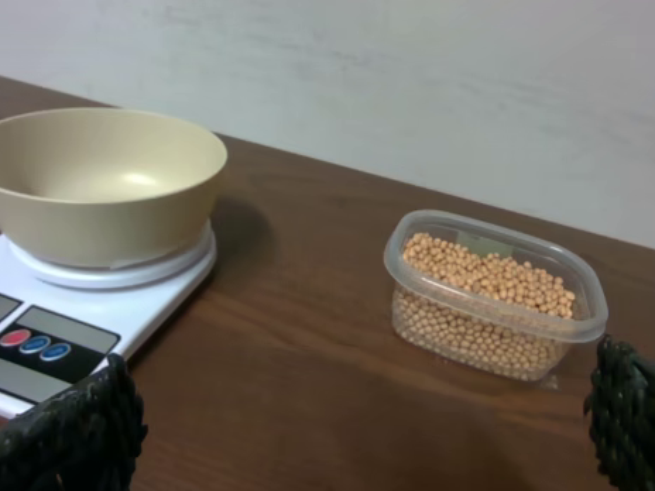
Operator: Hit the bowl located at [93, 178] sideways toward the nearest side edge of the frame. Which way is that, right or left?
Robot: Left.
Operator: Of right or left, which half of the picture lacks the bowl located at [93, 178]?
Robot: Right.
